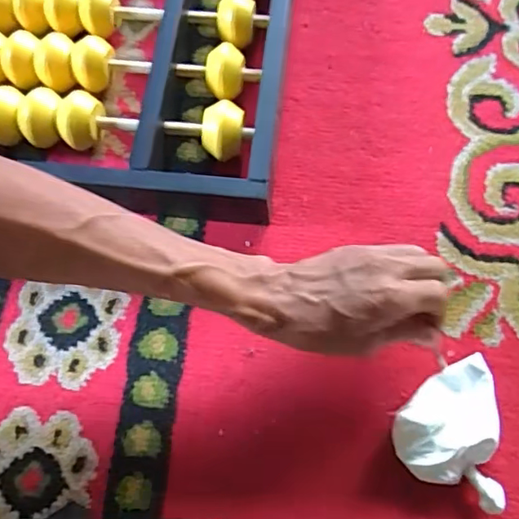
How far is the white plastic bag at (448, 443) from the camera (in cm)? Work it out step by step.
Edge pixels: (479, 353), (479, 506)
Physical size ≈ 10.6 cm
Size in the image = 506 - 353 = 153 px
Focal length ≈ 540 px
Depth = focal length * physical size / size in the image = 540 * 10.6 / 153 = 37.4 cm
